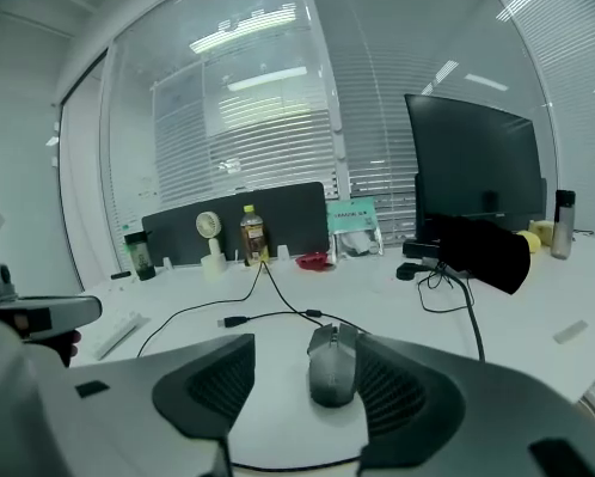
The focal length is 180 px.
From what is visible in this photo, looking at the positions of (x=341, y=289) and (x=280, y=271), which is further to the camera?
(x=280, y=271)

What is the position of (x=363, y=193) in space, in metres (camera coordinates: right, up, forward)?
(0.228, 0.159, 0.597)

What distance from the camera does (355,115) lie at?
1.811 feet

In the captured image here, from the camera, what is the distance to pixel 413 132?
1.288 ft

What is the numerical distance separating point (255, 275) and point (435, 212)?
0.544 metres

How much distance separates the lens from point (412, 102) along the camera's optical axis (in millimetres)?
376

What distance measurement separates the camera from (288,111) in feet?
1.933

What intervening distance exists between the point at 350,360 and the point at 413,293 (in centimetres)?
23.3

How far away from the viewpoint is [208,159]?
2.183ft

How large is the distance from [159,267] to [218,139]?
624mm

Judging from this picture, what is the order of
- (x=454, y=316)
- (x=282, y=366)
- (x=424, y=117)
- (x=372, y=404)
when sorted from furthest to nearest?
(x=424, y=117)
(x=454, y=316)
(x=282, y=366)
(x=372, y=404)

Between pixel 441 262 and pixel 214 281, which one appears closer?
pixel 441 262

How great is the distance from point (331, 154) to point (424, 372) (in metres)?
0.653

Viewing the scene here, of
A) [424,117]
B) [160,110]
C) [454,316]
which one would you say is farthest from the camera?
[160,110]

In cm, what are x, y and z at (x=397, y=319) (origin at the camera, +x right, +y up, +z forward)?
(16.1, -12.9, 25.2)

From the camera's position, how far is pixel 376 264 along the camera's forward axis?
0.475 metres

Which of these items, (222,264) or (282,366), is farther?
(222,264)

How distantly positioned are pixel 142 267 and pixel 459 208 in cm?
112.9

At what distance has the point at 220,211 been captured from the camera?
24.26 inches

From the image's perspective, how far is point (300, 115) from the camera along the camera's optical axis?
587 mm

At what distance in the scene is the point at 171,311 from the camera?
35.7cm

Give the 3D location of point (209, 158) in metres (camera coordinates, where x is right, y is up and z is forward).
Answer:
(-0.354, 0.327, 0.663)

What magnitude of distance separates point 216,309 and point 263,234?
28.3 centimetres
